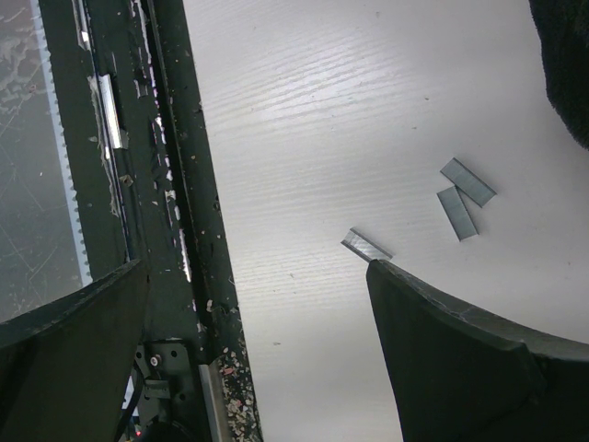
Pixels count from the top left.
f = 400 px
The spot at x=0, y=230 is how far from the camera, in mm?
~410 mm.

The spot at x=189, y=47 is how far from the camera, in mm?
~333 mm.

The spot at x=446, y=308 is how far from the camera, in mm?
~98 mm.

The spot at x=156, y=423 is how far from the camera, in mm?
~346 mm.

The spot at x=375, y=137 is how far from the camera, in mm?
~292 mm.

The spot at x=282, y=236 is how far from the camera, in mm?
~319 mm.

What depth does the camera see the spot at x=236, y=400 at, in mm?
~352 mm.

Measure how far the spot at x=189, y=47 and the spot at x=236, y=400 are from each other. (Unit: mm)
~312 mm.

